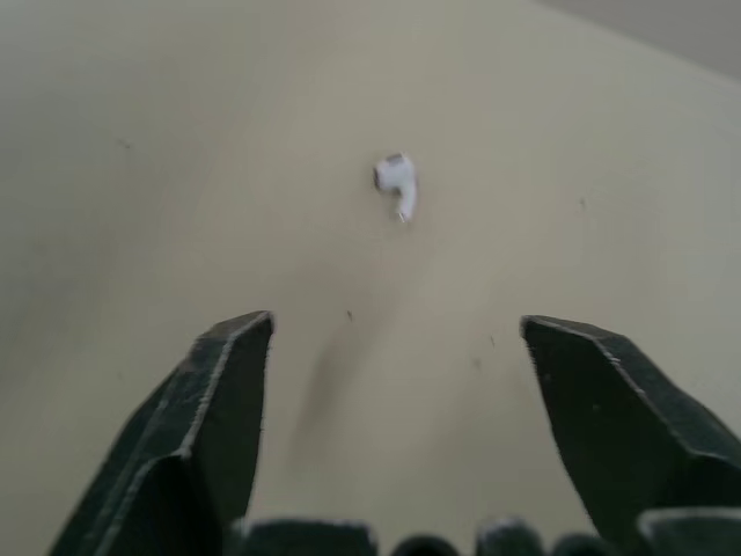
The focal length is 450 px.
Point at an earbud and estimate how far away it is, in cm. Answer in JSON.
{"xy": [396, 181], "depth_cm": 17.3}
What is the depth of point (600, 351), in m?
0.07
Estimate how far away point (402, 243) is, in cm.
16.2
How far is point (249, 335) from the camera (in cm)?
8.6
